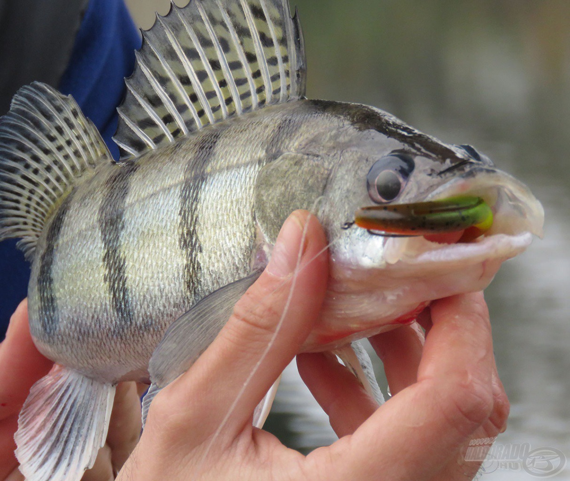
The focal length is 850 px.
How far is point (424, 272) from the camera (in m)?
0.285
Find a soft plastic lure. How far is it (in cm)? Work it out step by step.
Location: (429, 217)
Edges: (354, 220), (492, 216)
Size in the image = sqrt((492 - 354)^2 + (220 - 216)^2) = 138 px
Real size: about 4.4 cm
Distance = focal length * real size / size in the image = 850 * 4.4 / 138 = 27.1 cm
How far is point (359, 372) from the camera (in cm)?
37.5
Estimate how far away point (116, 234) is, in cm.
37.2
